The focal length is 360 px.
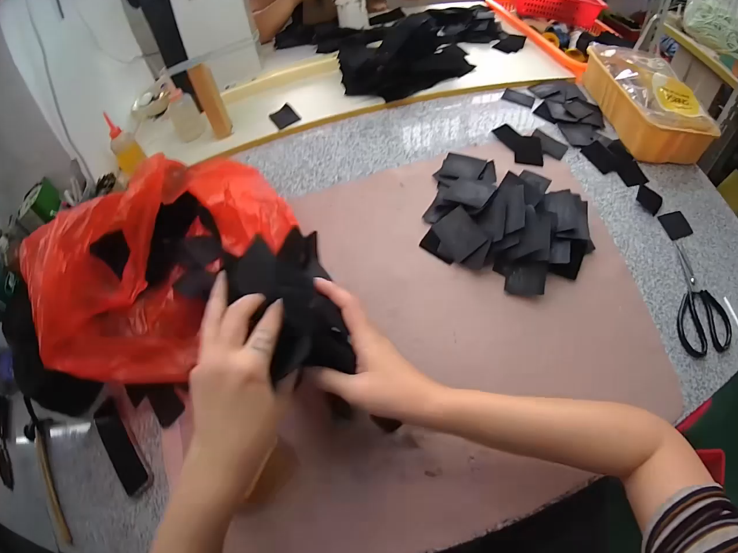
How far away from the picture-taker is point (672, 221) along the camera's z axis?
436mm

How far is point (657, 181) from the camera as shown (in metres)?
0.47

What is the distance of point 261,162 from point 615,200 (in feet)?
2.04

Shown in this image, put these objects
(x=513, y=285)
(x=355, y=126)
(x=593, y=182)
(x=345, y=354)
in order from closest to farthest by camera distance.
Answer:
(x=345, y=354) < (x=513, y=285) < (x=593, y=182) < (x=355, y=126)

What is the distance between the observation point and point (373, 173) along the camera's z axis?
0.56 metres

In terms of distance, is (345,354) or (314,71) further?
(314,71)

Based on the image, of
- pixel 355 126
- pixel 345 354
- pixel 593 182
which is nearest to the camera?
pixel 345 354

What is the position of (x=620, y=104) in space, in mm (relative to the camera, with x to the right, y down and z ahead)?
(458, -330, 486)

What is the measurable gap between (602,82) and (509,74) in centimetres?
20.6

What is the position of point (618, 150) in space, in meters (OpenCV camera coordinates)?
(0.453, -0.236, 0.510)

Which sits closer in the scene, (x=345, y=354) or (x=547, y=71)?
(x=345, y=354)

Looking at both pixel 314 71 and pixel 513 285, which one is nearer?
pixel 513 285

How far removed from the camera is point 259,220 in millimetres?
430

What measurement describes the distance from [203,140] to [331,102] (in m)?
0.30

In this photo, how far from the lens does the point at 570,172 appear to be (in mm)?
506

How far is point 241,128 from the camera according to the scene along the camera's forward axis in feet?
2.14

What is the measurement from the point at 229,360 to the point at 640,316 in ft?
1.61

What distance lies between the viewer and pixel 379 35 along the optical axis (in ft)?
2.38

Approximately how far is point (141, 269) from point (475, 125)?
594 millimetres

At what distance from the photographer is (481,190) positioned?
45.9 centimetres

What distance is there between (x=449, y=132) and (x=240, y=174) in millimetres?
360

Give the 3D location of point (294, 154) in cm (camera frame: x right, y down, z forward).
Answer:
(-14.0, -21.5, 60.6)

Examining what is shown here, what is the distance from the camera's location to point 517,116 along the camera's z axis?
58.1 centimetres
